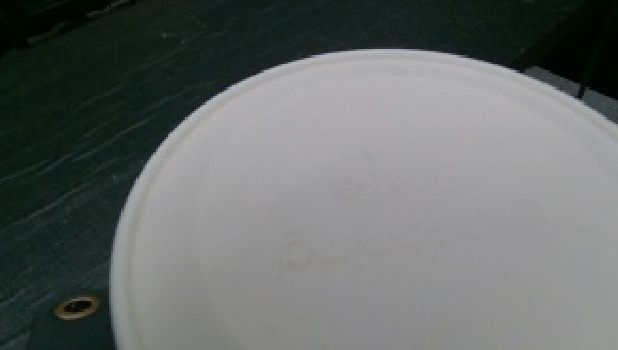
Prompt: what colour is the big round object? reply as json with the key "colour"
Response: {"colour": "white"}

Prompt: Which is the closer of the two, point x=469, y=321 or point x=86, y=5? Answer in a sentence.
Response: Point x=469, y=321 is in front.

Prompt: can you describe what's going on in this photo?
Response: a big round white object, like a lid, fills most of the view, with faint raised markings on it and a rim around its edge. behind it is a dark, streaky surface. at the lower left there's a brassy ring around a hole in some dark material.

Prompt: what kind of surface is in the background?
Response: a dark surface with pale streaks

Prompt: What depth does the camera see the white lid at x=423, y=261 at, in mm? Tell me briefly.
Response: 70 mm or so.

